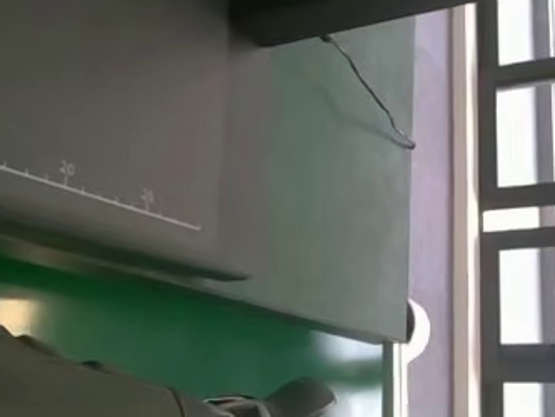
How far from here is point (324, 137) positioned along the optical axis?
1.606 feet

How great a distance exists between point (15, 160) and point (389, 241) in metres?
0.328

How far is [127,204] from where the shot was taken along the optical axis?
330mm

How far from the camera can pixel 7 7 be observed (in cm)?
29.2

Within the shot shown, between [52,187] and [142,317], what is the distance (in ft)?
0.383

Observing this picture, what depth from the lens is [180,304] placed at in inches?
16.53

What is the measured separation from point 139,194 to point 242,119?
85 millimetres

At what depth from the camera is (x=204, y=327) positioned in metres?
0.433

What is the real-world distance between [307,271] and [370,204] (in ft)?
0.311

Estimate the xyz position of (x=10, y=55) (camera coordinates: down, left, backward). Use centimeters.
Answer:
(-5.6, 9.6, -29.2)

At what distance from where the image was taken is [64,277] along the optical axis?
364 mm

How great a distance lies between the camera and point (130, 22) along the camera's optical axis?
338mm

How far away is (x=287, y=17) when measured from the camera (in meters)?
0.377

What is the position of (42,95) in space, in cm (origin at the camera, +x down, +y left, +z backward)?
(-4.3, 8.8, -30.2)

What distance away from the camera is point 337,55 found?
19.75 inches

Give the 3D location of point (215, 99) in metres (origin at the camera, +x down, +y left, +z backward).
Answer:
(-0.055, 0.029, -0.379)
